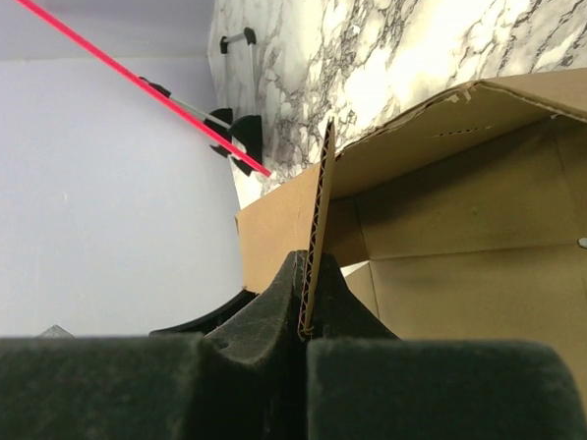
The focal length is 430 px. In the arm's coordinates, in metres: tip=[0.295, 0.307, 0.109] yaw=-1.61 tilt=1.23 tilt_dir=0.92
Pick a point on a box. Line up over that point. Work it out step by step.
Box: pixel (498, 175)
Spot straight below the gripper: (511, 227)
Offset right in the image ≈ -0.009 m
Offset up in the image ≈ 0.021 m
Image right, in the arm's axes = (cos(yaw), sin(yaw)) = (cos(-1.61), sin(-1.61)) = (-0.039, -0.999)
Image up, in the arm's axes = (-sin(yaw), cos(yaw)) = (0.999, -0.039)
Move = offset right × image right + offset up × image up = -0.009 × (-0.039, -0.999) + 0.021 × (0.999, -0.039) = (0.021, 0.008) m
New position = tip + move = (0.295, 0.307) + (0.021, 0.008) = (0.316, 0.315) m
Distance to move = √(0.021² + 0.008²) = 0.022 m
Lined up before moving (within 0.02 m)? 0.022 ≥ 0.02, so no
